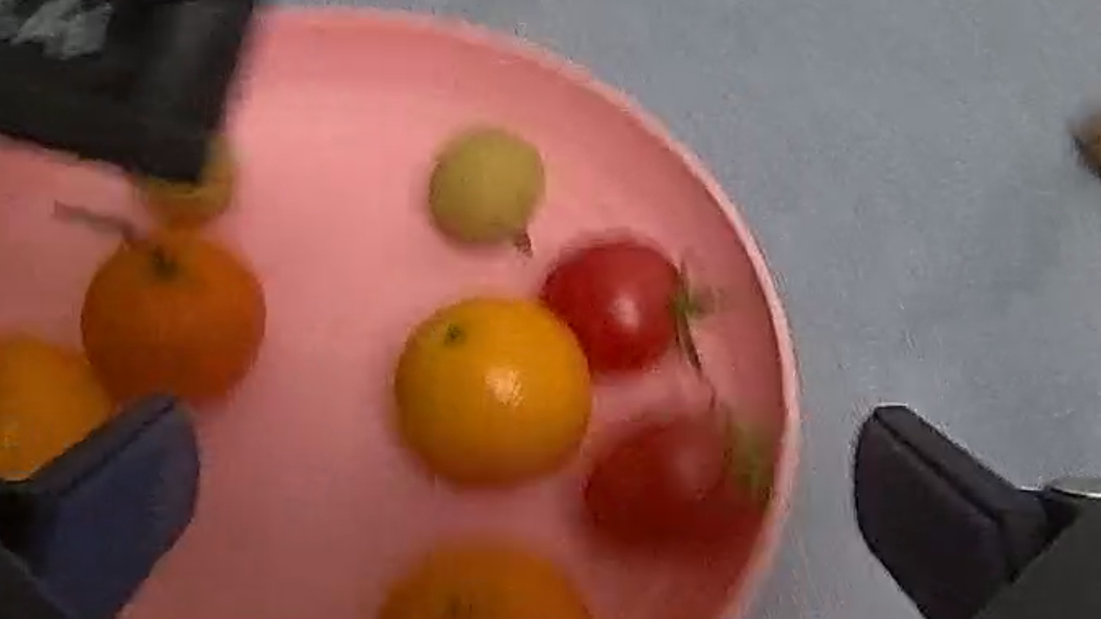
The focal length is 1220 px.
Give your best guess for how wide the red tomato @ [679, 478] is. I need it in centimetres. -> Somewhere near 2.5 centimetres.
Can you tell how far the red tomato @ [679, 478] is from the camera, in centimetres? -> It's about 22.2 centimetres away.
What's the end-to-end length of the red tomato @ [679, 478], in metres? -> Looks like 0.036 metres.
